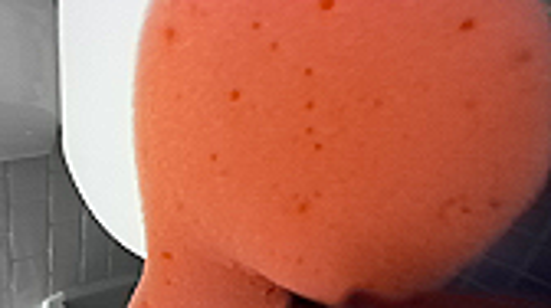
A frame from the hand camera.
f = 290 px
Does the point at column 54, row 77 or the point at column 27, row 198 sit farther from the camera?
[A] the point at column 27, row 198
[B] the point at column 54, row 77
A
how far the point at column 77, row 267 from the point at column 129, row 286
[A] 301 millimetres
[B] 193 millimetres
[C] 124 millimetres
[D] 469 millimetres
B
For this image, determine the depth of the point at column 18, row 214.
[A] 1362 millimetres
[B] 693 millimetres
B
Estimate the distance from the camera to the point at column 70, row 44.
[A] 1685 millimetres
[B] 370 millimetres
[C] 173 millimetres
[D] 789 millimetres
B
